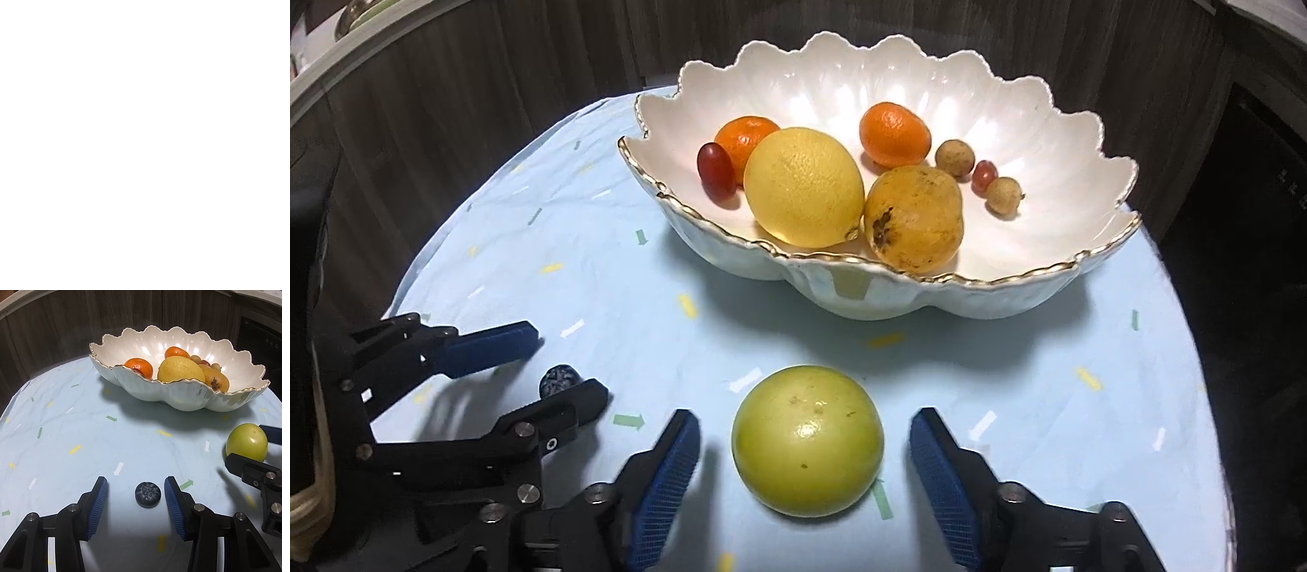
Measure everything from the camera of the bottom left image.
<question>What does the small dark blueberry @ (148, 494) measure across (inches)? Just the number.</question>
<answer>0.8</answer>
